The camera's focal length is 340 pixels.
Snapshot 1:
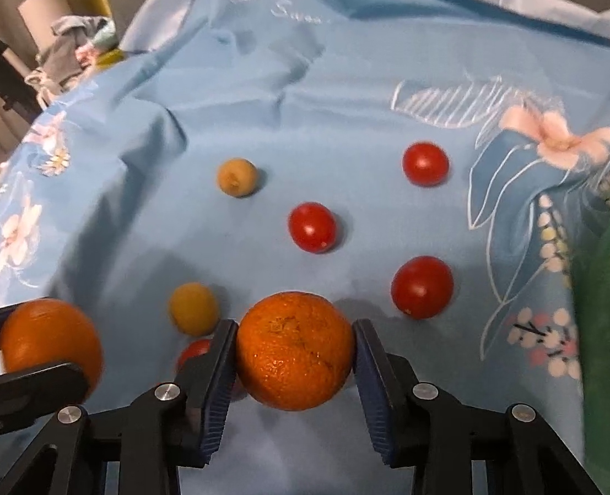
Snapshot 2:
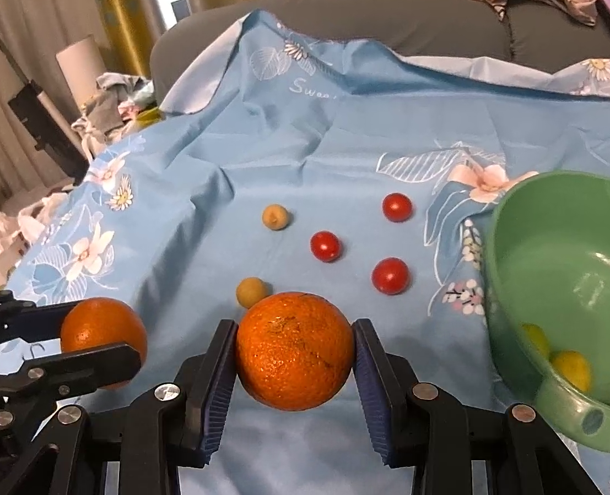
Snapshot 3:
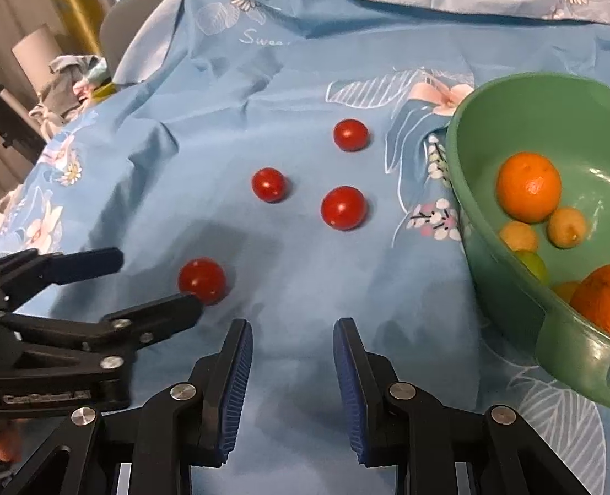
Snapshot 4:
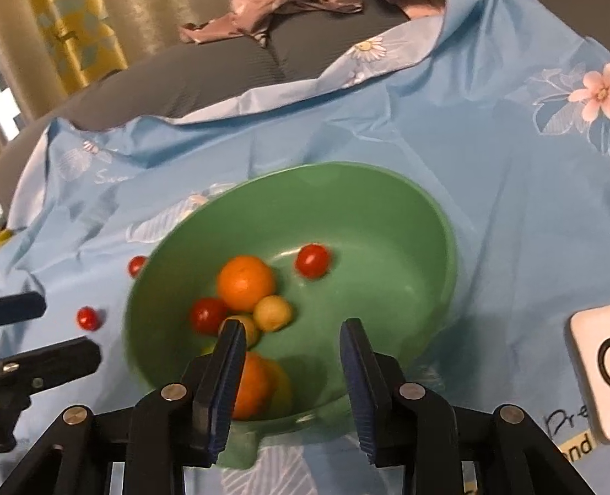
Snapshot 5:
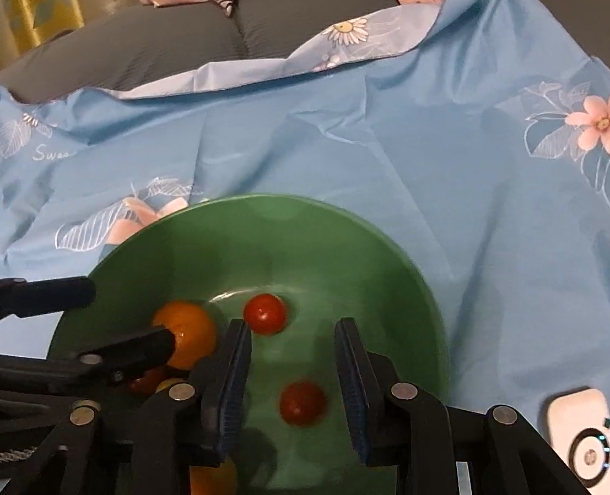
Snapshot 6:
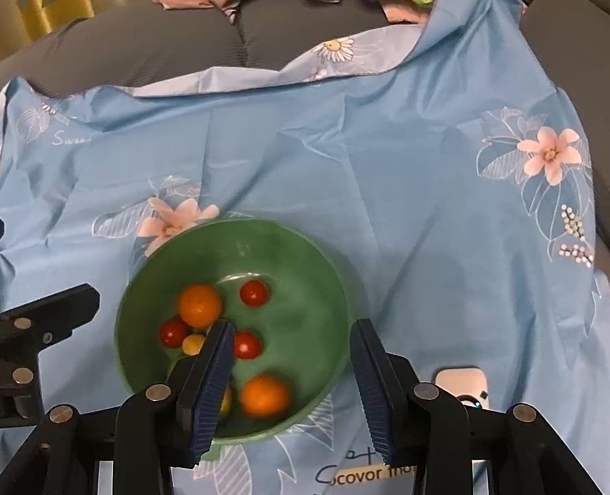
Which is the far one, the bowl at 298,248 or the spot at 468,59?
the spot at 468,59
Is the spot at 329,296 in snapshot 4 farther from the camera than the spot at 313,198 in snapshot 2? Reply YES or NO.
NO
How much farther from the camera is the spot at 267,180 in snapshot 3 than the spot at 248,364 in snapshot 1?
15 cm
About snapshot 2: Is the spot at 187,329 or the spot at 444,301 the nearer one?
the spot at 444,301
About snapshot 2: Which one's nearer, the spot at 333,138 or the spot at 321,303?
the spot at 321,303
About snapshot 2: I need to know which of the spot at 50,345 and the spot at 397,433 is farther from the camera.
the spot at 50,345
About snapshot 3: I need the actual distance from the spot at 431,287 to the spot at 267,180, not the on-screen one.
~15 cm
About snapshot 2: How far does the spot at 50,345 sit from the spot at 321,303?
~33 cm
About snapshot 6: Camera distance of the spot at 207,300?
~32 cm
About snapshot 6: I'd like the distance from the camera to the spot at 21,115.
~47 cm
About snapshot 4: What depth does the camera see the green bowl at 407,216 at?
~22 cm
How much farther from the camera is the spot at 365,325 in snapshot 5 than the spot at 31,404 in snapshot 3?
12 cm
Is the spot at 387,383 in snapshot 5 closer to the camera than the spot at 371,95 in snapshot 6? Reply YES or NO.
YES
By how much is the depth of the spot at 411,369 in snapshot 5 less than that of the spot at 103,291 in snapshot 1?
4 cm
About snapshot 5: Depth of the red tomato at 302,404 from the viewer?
~17 cm
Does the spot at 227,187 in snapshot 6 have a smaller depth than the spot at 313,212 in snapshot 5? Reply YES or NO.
NO
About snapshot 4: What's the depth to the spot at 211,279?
~27 cm
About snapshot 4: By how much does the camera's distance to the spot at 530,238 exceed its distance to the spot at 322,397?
~5 cm
